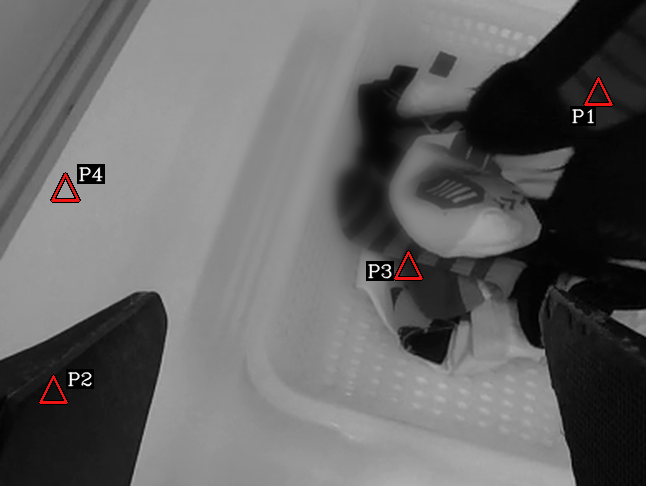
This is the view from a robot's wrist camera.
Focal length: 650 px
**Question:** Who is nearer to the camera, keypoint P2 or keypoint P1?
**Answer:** keypoint P2

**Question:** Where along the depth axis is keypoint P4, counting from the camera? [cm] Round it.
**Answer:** 50 centimetres

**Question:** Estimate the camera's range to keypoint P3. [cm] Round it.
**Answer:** 45 centimetres

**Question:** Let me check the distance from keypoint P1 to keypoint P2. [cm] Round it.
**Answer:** 28 centimetres

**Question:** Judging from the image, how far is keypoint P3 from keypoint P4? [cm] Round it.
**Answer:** 27 centimetres

